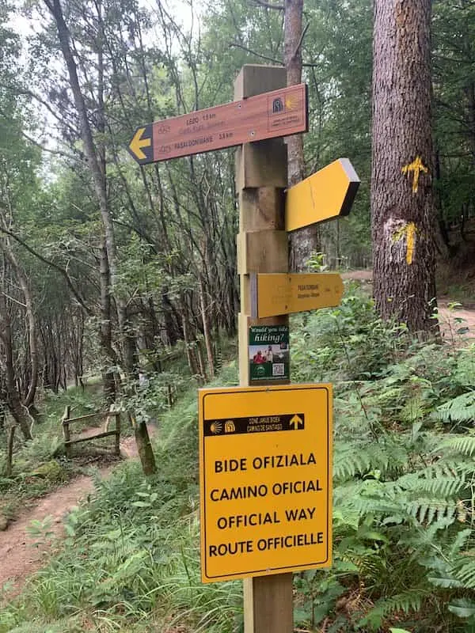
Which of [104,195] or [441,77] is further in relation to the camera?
[441,77]

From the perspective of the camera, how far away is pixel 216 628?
95.7 inches

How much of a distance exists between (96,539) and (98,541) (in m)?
0.20

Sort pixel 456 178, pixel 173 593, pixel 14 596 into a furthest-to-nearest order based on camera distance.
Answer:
pixel 456 178, pixel 14 596, pixel 173 593

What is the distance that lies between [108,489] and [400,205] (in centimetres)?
575

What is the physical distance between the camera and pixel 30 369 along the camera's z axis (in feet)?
85.1

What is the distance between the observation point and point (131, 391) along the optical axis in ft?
25.7

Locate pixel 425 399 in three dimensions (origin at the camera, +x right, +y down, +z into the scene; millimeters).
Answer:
(1524, 677, 3648)

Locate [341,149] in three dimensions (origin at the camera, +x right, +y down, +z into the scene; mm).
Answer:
(3310, -5323, 14312)

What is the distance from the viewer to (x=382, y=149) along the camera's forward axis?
5.28 meters

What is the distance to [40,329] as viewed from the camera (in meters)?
27.0

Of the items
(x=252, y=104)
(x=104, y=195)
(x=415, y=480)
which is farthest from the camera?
(x=104, y=195)

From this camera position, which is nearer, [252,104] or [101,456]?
[252,104]

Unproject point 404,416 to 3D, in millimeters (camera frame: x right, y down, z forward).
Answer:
(1317, 792, 3559)

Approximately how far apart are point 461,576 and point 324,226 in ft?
89.4

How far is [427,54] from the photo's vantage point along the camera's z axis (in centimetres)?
520

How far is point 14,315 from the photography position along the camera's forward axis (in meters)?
24.4

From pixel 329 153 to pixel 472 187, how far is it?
215 inches

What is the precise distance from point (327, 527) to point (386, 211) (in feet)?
13.7

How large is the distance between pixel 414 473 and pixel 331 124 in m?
15.0

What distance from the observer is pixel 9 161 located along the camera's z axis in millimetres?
14883

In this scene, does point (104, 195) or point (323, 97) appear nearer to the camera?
point (104, 195)

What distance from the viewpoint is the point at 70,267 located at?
67.1 feet
